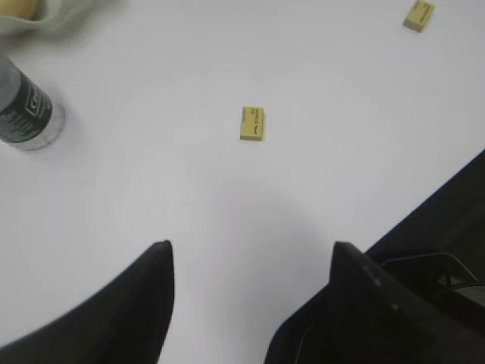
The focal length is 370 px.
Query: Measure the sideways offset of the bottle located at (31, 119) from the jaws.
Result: 7.4 in left
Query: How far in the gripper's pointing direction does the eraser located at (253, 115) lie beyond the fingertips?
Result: 10.1 in
